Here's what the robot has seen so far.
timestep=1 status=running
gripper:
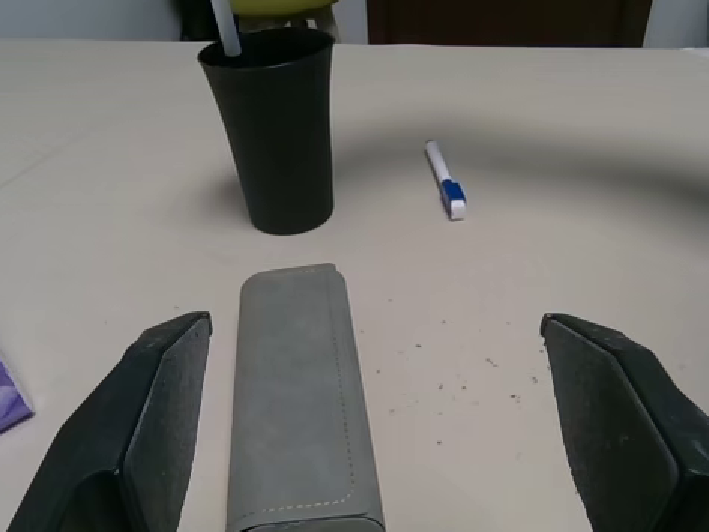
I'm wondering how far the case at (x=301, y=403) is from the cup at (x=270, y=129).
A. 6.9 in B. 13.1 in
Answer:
A.
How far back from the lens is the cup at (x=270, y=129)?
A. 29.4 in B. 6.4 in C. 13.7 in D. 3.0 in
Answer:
C.
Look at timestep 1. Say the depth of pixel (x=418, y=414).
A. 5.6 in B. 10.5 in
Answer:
B.
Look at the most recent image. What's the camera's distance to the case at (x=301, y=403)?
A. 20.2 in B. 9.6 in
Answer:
B.
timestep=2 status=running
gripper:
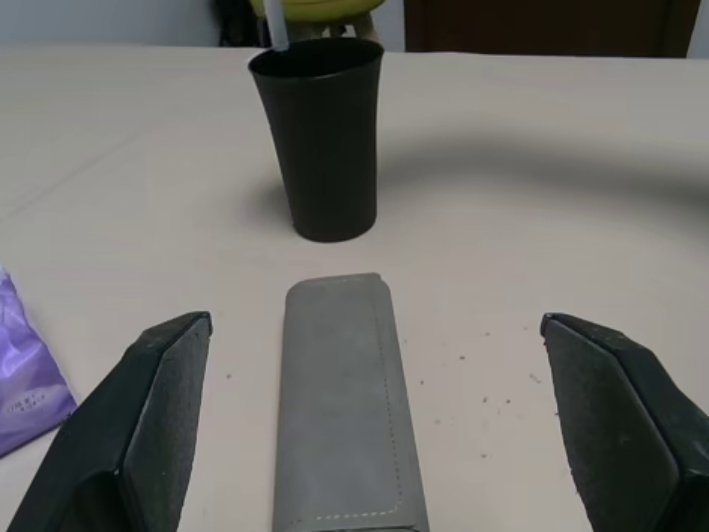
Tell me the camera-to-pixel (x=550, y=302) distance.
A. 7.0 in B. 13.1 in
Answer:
B.
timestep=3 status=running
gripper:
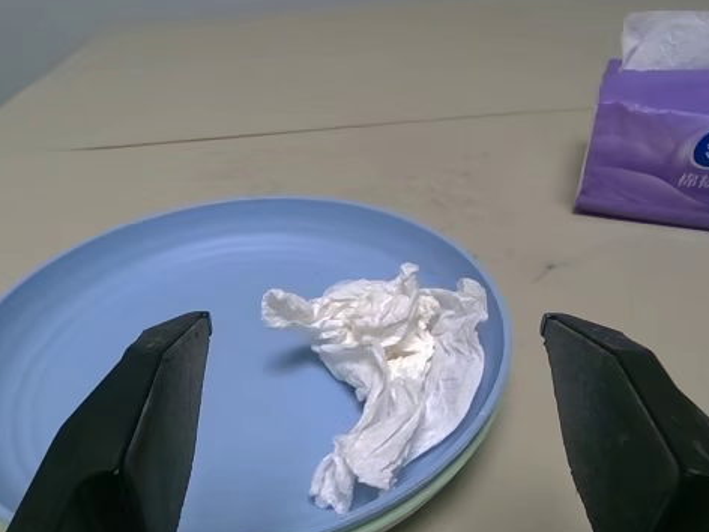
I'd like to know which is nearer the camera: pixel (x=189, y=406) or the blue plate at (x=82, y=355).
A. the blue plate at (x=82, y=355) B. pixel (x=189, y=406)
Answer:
B.
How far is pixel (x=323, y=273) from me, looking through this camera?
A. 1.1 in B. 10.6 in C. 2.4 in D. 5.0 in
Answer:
B.
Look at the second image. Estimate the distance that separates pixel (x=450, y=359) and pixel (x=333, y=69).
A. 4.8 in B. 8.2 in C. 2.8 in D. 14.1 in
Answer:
B.
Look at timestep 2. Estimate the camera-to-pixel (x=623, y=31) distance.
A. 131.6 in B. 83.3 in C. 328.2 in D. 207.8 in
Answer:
B.
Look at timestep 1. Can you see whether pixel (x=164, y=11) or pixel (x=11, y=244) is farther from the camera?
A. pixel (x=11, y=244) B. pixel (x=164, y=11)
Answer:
B.
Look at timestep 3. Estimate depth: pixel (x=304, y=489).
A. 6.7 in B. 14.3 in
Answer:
A.
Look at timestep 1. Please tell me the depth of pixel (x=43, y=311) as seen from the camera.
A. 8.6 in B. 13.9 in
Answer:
B.
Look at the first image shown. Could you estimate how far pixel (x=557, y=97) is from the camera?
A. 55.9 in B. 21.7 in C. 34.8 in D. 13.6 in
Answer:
B.
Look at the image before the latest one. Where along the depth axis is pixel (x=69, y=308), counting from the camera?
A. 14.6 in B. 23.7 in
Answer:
A.
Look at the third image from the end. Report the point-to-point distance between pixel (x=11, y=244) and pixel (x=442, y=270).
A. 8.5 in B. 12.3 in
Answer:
B.
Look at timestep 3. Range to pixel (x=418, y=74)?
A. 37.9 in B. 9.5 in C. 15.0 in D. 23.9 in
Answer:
D.
